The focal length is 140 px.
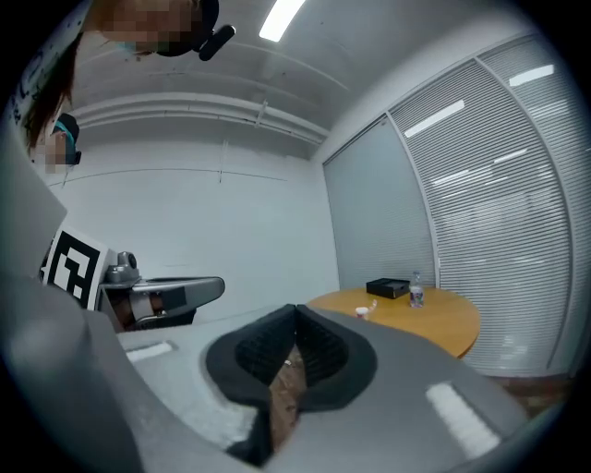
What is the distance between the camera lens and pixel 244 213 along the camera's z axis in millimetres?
1535

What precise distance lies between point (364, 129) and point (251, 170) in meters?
1.47

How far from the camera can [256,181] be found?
5.547ft

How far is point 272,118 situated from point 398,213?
5.946 ft

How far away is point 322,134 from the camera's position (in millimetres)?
1759

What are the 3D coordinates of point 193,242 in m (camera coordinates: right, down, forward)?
(-1.054, 0.079, 1.229)

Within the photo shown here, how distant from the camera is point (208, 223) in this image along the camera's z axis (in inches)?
52.58

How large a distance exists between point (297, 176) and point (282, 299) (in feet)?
5.63

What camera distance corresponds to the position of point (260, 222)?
1.60 m

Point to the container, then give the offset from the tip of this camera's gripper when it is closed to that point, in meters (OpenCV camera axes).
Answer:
(361, 311), offset (0.293, 0.287, 0.427)

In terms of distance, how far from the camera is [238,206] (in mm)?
1523

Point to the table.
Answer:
(434, 323)

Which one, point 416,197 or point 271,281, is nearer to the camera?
point 416,197

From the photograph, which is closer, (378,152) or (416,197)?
(416,197)

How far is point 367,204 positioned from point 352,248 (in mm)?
514

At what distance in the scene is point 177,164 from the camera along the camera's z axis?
1.25 meters

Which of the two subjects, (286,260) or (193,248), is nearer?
(193,248)

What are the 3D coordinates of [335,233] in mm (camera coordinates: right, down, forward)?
(508, -19, 1762)

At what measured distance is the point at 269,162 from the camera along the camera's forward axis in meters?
1.85
